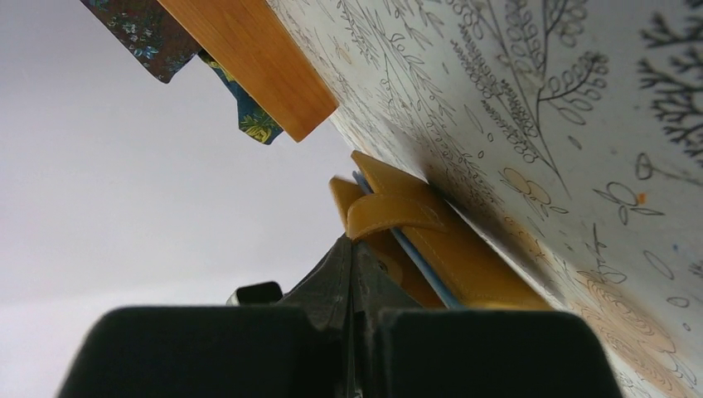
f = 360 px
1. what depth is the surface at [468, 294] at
4.8 in
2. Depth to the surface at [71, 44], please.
14.7 in
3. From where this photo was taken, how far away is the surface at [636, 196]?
2.4 in
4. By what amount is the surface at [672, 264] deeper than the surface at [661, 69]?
1.0 in
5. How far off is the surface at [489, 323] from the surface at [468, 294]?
3.8 in
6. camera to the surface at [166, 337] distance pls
1.3 in
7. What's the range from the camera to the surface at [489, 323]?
1.3 in
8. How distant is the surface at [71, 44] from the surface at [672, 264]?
19.8 in
